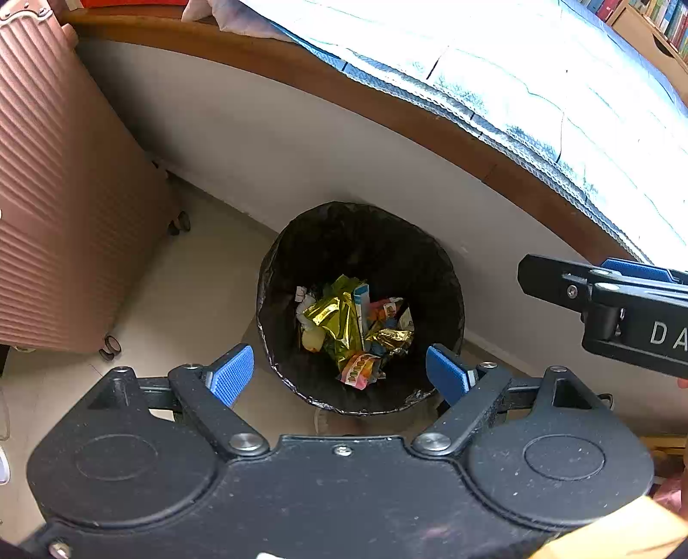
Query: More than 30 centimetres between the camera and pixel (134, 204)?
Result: Yes.
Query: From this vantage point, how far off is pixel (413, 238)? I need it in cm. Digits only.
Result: 45.9
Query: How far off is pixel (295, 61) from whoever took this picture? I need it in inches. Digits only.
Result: 8.5
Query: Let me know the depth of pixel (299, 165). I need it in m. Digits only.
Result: 0.450
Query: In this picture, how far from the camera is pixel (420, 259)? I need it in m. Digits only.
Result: 0.475
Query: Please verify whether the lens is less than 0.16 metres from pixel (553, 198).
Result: No.
